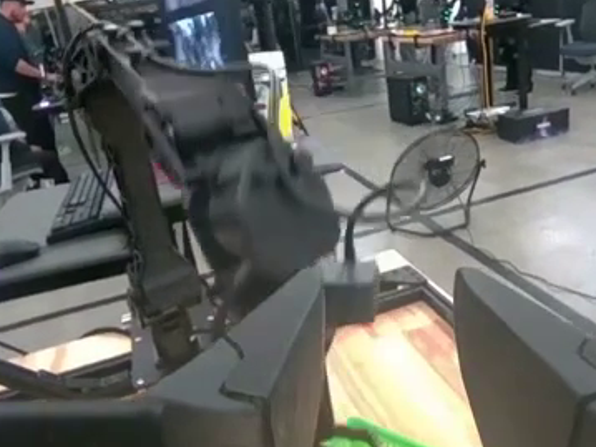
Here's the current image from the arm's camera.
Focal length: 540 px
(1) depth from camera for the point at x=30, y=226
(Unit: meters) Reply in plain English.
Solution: 1.2m from the camera.
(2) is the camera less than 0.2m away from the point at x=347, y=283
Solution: Nope.
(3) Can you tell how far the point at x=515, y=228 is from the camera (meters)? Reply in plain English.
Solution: About 2.9m from the camera.
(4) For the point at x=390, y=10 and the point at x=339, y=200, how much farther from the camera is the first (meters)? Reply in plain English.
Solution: About 1.7m.
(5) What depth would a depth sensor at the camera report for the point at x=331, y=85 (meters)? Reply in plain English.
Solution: The point at x=331, y=85 sits about 6.2m away.
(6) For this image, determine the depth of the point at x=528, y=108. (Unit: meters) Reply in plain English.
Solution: 4.6m, roughly.
